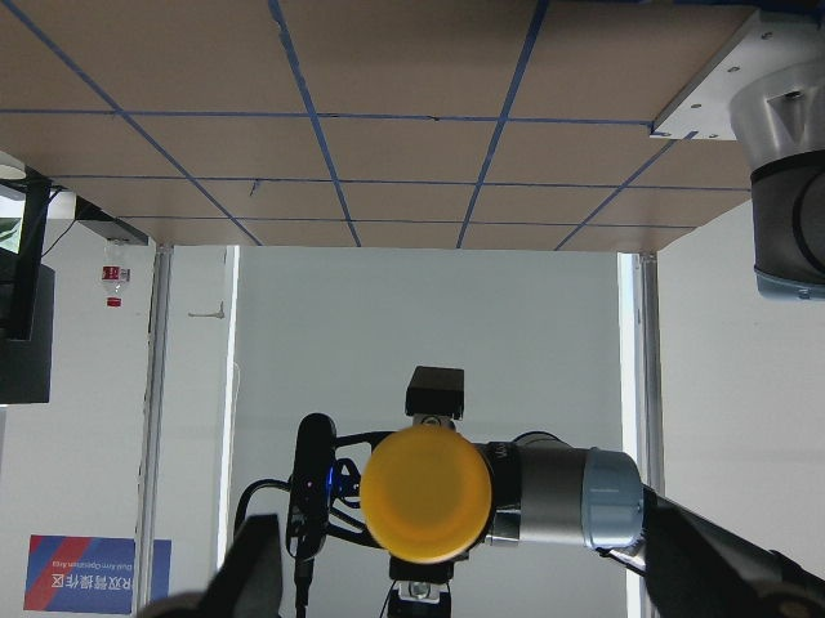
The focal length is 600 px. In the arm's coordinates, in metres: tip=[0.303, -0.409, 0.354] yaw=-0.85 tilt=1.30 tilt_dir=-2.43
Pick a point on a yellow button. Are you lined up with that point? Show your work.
Yellow button: pixel (426, 479)
Where the gripper would land if lowered vertically: above the image
Offset right in the image ≈ -0.007 m
Offset up in the image ≈ -0.120 m
Image right, in the arm's axes = (cos(yaw), sin(yaw)) = (cos(-0.85), sin(-0.85)) = (0.660, -0.751)
Image up, in the arm's axes = (-sin(yaw), cos(yaw)) = (0.751, 0.660)
Move = offset right · image right + offset up · image up = -0.007 · (0.660, -0.751) + (-0.120) · (0.751, 0.660) = (-0.095, -0.074) m
New position = tip + move = (0.303, -0.409) + (-0.095, -0.074) = (0.208, -0.483) m
Length of the move = √((-0.095)² + (-0.074)²) = 0.120 m
Lined up (within 0.02 m)? 0.120 ≥ 0.02, so no
